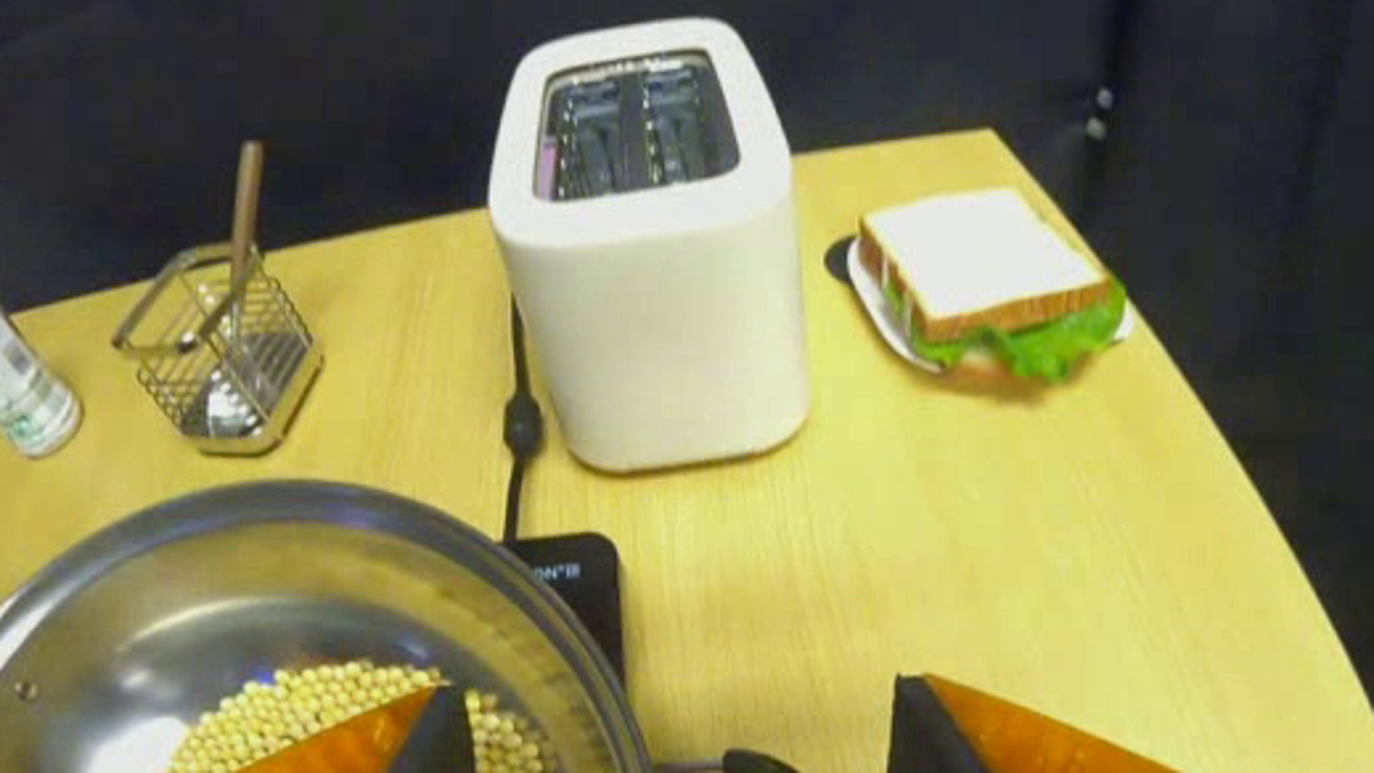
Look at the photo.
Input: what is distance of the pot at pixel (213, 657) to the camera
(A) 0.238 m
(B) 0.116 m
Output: (A)
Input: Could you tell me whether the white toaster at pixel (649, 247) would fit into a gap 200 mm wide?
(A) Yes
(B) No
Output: (A)
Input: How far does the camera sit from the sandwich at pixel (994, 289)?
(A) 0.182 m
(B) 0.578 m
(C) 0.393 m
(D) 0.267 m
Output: (C)
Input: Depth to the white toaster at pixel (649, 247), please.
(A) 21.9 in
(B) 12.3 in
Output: (B)
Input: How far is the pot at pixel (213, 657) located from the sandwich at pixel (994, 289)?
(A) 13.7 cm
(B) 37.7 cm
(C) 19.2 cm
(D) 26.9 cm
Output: (B)
